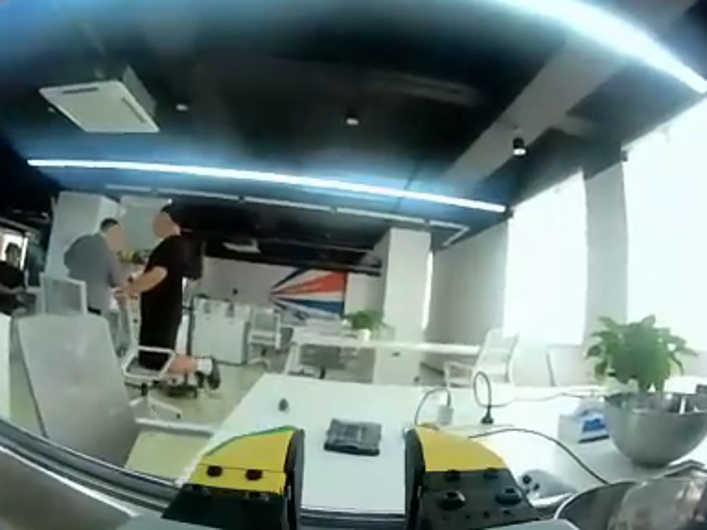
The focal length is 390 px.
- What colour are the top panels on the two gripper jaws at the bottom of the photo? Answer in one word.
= Yellow
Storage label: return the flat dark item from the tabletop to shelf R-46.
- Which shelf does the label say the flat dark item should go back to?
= Shelf R-46
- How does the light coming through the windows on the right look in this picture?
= It is very bright and overexposed, so the windows look washed out.
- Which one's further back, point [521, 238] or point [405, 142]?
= point [521, 238]
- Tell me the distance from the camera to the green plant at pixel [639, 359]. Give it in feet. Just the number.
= 3.0
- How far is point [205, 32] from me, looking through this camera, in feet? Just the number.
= 7.7
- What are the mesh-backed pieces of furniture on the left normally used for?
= Sitting on
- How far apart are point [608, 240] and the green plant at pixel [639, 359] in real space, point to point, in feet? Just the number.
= 9.5
